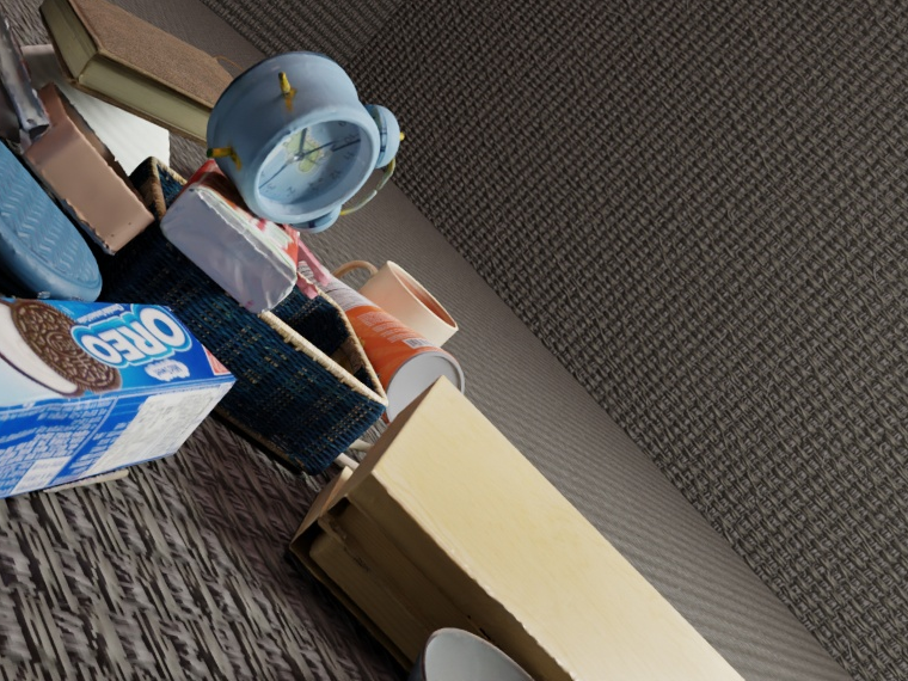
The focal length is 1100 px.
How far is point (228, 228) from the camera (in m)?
0.607
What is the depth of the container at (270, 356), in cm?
69.8
